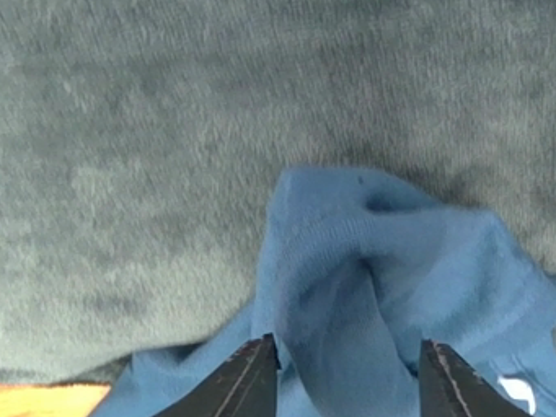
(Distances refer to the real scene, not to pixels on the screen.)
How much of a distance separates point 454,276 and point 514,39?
0.212ft

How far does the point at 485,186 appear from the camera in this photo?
7.61 inches

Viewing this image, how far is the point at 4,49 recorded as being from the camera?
0.16m

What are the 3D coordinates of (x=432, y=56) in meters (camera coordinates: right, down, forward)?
(0.036, -0.035, 0.164)

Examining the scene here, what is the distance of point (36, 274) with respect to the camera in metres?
0.20

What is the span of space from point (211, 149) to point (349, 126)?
3.5cm

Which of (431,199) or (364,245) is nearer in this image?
(364,245)

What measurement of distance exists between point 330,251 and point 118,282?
0.07 meters

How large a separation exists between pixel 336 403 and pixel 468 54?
91 millimetres

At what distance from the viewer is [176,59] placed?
0.534 ft

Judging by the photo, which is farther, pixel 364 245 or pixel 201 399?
pixel 364 245

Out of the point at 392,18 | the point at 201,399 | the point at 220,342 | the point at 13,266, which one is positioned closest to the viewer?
the point at 201,399

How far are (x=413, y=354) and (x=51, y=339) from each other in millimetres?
113

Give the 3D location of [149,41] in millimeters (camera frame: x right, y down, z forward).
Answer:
(-27, -36, 160)

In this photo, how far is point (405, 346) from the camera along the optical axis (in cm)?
19.8

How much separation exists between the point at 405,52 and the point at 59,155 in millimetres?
86

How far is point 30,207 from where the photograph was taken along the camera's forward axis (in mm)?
186

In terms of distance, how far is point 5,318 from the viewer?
0.21 meters

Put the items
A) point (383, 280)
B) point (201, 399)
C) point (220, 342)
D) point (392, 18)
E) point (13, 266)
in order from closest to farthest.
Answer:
point (201, 399) < point (392, 18) < point (383, 280) < point (13, 266) < point (220, 342)

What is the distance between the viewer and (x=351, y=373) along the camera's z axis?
6.93 inches

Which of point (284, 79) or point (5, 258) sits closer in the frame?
point (284, 79)

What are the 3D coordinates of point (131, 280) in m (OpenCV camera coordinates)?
(-0.041, 0.021, 0.205)

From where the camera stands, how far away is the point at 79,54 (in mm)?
162
